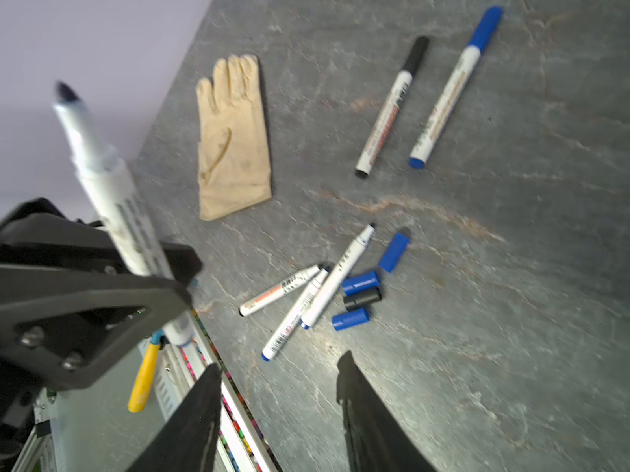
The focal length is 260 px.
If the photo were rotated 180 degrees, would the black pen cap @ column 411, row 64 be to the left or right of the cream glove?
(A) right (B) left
B
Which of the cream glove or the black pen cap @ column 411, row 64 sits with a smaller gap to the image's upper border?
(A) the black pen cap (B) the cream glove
A
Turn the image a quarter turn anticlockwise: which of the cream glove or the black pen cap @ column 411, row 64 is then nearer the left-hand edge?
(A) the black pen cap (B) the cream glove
A
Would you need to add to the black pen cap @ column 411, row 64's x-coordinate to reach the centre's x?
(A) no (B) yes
A
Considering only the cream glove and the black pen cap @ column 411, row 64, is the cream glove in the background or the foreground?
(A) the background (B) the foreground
A
